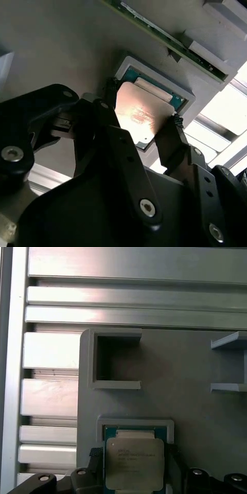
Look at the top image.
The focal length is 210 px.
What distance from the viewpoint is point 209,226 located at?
66 mm

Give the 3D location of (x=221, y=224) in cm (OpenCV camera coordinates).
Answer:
(3.4, 3.5, 7.0)

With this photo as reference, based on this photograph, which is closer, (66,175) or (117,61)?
(117,61)

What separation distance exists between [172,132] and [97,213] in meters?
0.09

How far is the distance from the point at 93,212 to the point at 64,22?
118mm

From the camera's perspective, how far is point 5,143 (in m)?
0.07

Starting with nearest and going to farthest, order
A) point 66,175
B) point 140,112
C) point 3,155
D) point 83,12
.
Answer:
point 3,155 → point 83,12 → point 140,112 → point 66,175

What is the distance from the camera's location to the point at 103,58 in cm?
14.1

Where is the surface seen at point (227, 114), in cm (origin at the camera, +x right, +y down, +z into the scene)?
(8.8, -0.7, 17.2)

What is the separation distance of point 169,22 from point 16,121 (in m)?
0.11

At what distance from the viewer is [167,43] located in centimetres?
10.9

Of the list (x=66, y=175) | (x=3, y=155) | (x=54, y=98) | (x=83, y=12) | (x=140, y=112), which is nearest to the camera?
(x=3, y=155)

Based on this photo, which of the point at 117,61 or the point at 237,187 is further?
the point at 117,61

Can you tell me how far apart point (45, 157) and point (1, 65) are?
90mm

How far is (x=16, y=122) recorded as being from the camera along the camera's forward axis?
0.247ft

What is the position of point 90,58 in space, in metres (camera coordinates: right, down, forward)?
(-0.023, -0.045, 0.142)

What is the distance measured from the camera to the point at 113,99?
0.12 meters

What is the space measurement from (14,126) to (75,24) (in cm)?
8.6

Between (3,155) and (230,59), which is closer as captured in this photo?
(3,155)

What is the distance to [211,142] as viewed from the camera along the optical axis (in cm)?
18.8

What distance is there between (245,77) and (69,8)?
134 millimetres

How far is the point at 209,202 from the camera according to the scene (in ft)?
0.26

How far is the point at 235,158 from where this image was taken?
7.78 inches
